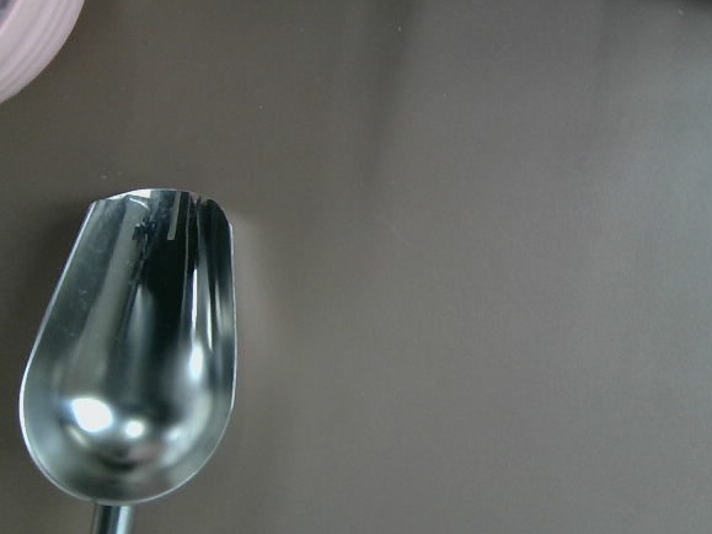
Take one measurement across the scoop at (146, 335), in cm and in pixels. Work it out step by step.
Real size ≈ 14.7 cm
Endpoints: (90, 500), (195, 196)
Size in pixels = √((195 - 90)² + (500 - 196)²) = 322 px
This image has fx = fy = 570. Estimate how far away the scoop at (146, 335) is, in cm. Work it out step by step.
Distance = focal length · real size / size in pixels = 570 · 14.7 / 322 = 26.0 cm
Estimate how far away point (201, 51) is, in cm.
29.4
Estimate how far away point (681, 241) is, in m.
0.30
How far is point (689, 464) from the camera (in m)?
0.31
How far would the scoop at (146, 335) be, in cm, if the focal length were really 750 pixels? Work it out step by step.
Distance = focal length · real size / size in pixels = 750 · 14.7 / 322 = 34.2 cm
